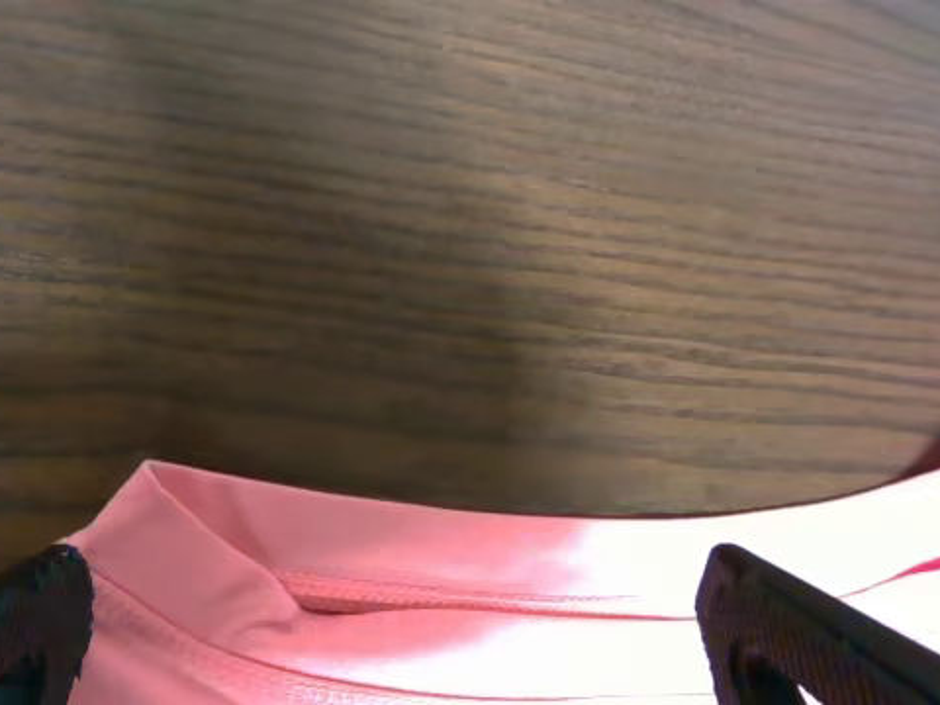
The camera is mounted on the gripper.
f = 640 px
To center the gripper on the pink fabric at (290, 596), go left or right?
left
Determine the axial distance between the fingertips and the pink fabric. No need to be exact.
about 2 cm
